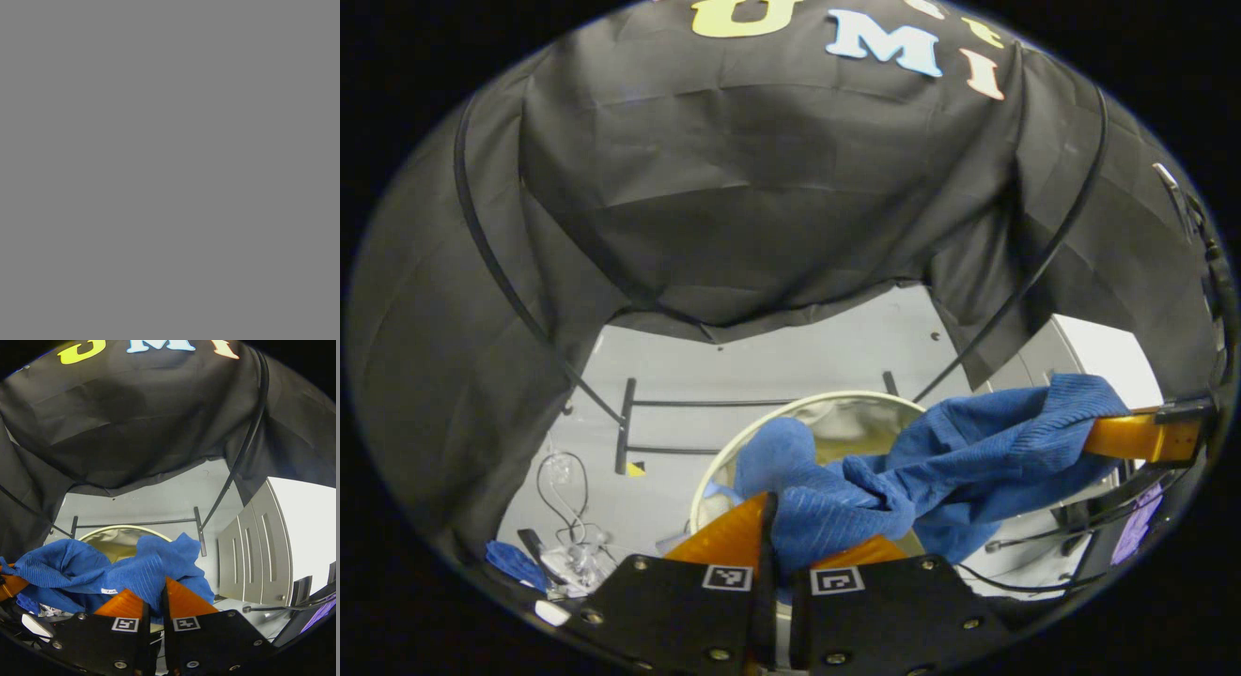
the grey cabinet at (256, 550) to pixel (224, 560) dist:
33 cm
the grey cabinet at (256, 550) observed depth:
40 cm
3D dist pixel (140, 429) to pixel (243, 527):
79 cm
